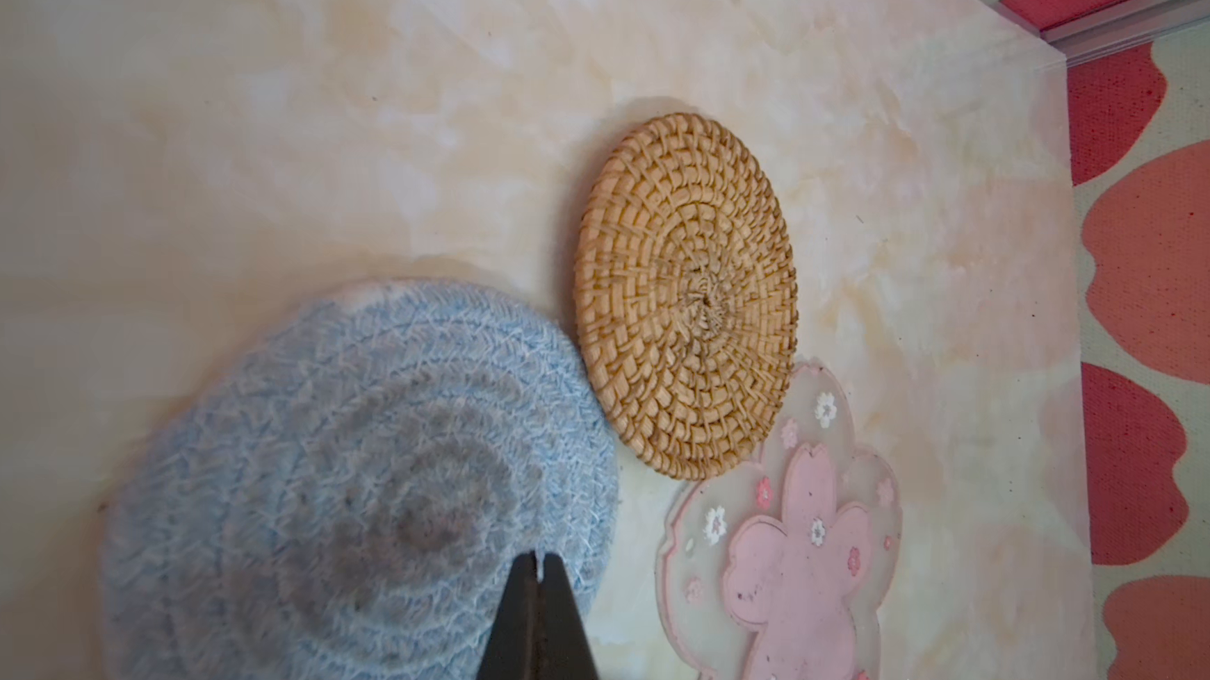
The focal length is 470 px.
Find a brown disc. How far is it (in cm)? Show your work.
Position in the image: (682, 263)
Edge pixels: (685, 114), (685, 478)
Size in the image = 478 - 114 = 364 px
True size ≈ 10.7 cm
Depth = focal length · true size / size in the image = 470 · 10.7 / 364 = 13.8 cm
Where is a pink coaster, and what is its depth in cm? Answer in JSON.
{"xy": [780, 547], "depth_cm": 17.6}
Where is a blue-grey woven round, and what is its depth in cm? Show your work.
Position in the image: (321, 521)
Edge pixels: (110, 507), (615, 507)
Size in the image = 615 - 110 = 505 px
True size ≈ 11.3 cm
Depth = focal length · true size / size in the image = 470 · 11.3 / 505 = 10.5 cm
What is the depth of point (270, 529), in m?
0.092
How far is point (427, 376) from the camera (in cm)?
10.9
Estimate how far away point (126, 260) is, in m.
0.082
